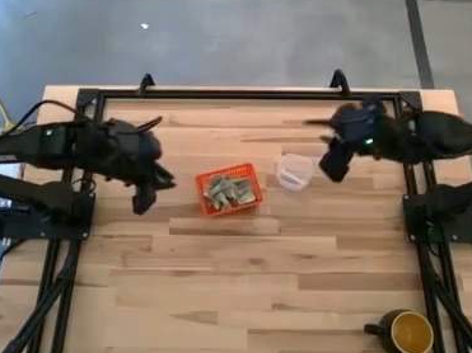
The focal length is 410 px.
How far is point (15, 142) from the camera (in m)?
0.675
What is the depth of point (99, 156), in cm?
69.0
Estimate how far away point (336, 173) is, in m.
0.774
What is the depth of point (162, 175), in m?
0.856
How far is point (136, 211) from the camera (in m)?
0.745
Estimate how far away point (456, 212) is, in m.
0.890
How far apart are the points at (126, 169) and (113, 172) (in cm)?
2.3
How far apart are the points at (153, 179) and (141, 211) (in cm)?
6.7
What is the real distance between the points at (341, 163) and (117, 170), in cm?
42.1
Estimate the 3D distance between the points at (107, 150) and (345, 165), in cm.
43.8
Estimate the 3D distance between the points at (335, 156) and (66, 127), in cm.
48.5
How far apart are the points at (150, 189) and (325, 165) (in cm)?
32.7
